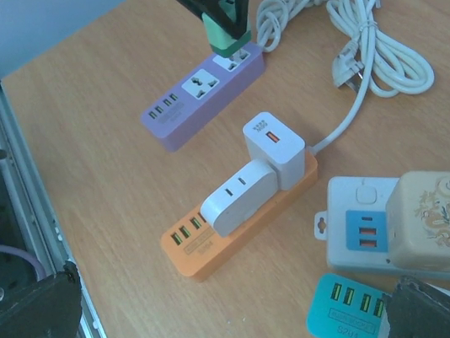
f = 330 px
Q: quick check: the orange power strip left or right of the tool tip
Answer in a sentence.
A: With the gripper as reference, the orange power strip sits to the left.
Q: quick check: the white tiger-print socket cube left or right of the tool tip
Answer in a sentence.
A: With the gripper as reference, the white tiger-print socket cube sits to the right.
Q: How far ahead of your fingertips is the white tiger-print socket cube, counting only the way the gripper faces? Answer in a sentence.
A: Only counting the approach direction, the white tiger-print socket cube is forward of the fingertip plane by 10 cm.
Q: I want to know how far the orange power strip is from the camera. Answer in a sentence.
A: Relative to the camera, the orange power strip sits at a depth of 29 cm.
